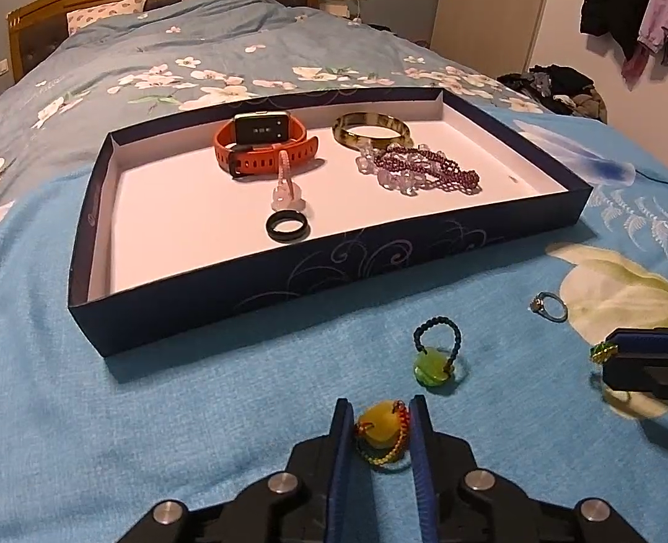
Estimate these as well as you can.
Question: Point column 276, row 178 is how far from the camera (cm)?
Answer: The depth is 24.2cm.

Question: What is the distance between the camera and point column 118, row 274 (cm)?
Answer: 17.8cm or so.

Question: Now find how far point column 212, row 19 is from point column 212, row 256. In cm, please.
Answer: roughly 169.0cm

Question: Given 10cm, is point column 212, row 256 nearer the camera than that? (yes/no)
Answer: no

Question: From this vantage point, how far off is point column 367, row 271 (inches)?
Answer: It's about 6.9in away.

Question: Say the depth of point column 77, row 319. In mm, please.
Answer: Close to 124mm.

